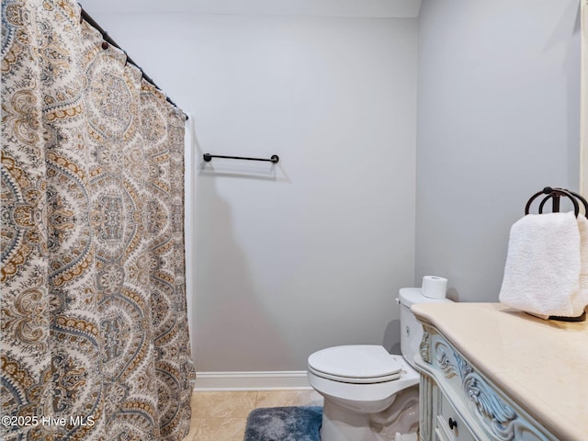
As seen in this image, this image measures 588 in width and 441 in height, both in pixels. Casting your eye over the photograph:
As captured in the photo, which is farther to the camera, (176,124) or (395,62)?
(395,62)

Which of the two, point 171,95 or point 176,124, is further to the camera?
point 171,95

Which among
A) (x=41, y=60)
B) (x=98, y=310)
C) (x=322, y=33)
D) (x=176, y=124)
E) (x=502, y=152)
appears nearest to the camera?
(x=41, y=60)

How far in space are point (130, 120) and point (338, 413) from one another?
1.50 m

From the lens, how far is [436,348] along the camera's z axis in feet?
2.26

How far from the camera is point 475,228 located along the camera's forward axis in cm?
115

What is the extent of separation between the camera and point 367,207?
5.56ft

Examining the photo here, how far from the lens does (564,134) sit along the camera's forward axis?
0.79 metres

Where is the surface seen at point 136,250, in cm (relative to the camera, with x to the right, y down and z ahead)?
(-56, 11, 95)

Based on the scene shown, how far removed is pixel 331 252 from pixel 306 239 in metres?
0.18

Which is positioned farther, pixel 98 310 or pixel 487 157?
pixel 487 157

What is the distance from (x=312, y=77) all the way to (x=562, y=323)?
1.63m

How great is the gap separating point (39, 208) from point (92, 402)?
536 mm

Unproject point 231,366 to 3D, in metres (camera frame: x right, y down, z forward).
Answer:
(-0.40, 0.94, 1.71)

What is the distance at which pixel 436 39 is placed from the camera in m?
1.45

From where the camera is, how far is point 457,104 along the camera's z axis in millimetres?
1272

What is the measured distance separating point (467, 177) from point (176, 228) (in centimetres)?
139

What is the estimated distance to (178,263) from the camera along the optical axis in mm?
1370

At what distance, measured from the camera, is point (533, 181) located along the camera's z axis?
2.94 feet

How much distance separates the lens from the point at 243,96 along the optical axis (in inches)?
65.7

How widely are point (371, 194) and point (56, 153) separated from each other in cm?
149

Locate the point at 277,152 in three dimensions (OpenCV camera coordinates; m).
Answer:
(-0.10, -0.43, 1.69)

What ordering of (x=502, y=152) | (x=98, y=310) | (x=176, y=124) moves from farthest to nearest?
1. (x=176, y=124)
2. (x=502, y=152)
3. (x=98, y=310)
